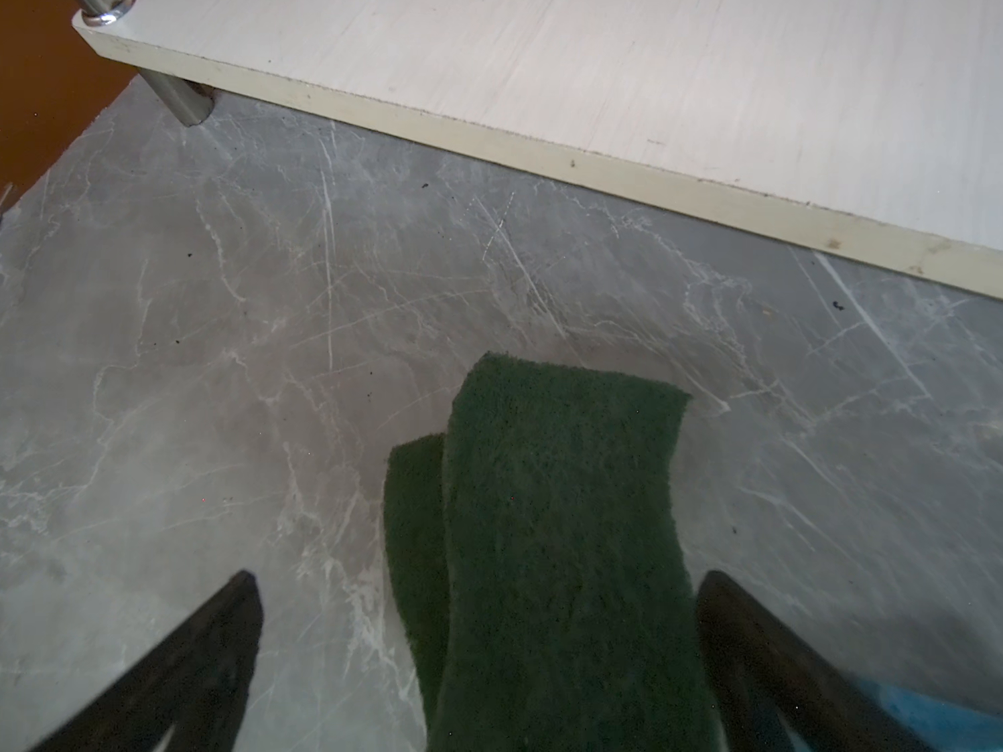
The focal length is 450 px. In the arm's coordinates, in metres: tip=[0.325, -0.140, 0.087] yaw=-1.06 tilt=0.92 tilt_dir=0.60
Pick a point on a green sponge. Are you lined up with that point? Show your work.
Green sponge: pixel (543, 588)
Spot straight below the gripper: (489, 596)
Gap right in the picture ≈ 0.014 m
Gap up in the picture ≈ 0.002 m
Picture right, in the arm's axes = (cos(yaw), sin(yaw)) = (cos(-1.06), sin(-1.06)) = (0.489, -0.872)
Picture up, in the arm's axes = (-sin(yaw), cos(yaw)) = (0.872, 0.489)
Move = gap right * picture right + gap up * picture up = 0.014 * (0.489, -0.872) + 0.002 * (0.872, 0.489) = (0.009, -0.011) m
Target = tip + move = (0.325, -0.140) + (0.009, -0.011) = (0.334, -0.151) m
Distance to move = sqrt(0.009^2 + (-0.011)^2) = 0.014 m
Lined up (within 0.02 m)? 0.014 < 0.02, so yes
